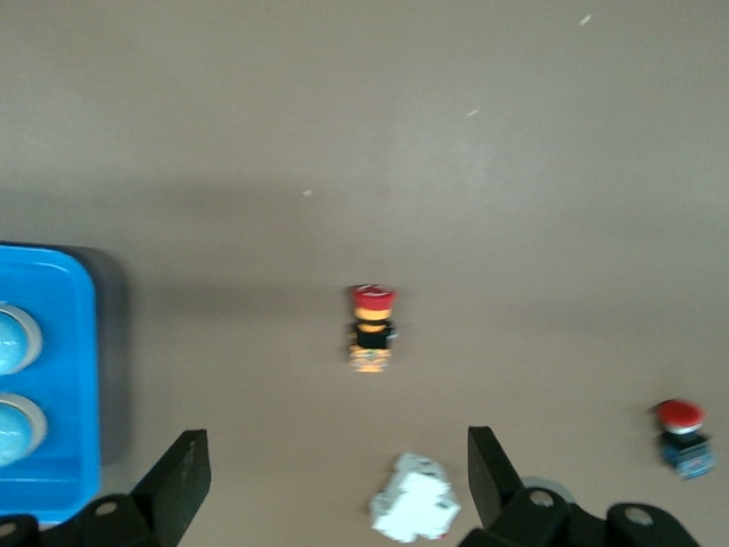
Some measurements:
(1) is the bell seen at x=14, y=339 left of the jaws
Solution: Yes
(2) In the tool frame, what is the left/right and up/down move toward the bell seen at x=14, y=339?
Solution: Left: 293 mm; down: 20 mm
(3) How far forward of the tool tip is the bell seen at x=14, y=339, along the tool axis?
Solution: 217 mm
